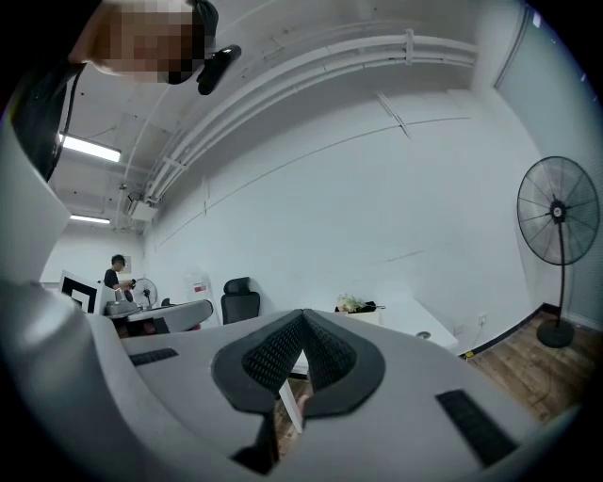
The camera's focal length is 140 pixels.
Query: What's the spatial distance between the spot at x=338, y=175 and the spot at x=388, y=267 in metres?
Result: ~0.854 m
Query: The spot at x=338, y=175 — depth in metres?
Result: ~1.146 m
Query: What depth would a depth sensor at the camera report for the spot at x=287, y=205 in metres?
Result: ~1.312 m
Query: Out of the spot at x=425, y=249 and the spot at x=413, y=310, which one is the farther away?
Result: The spot at x=425, y=249
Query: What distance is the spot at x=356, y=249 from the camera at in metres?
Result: ~1.048 m
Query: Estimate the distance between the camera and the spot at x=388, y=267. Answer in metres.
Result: ~0.943 m
